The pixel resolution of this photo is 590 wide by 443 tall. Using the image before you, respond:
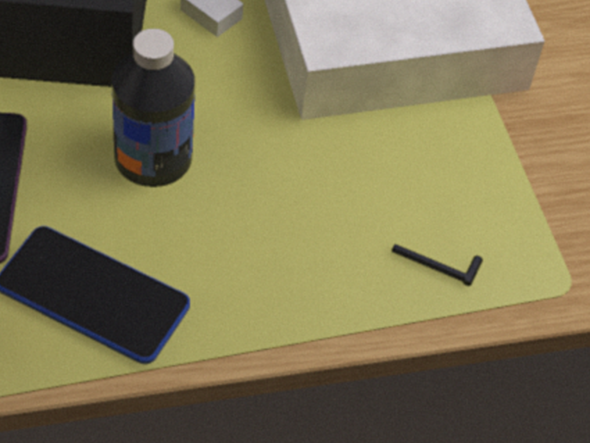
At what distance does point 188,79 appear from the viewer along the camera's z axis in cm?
111.5

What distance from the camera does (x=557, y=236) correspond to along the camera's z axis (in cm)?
118.6

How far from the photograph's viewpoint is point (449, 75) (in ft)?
4.039

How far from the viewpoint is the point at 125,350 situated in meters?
1.080

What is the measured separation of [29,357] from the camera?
1079mm

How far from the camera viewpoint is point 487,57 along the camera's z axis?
1.224 metres

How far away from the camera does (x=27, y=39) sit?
1194mm

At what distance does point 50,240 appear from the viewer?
113.1cm
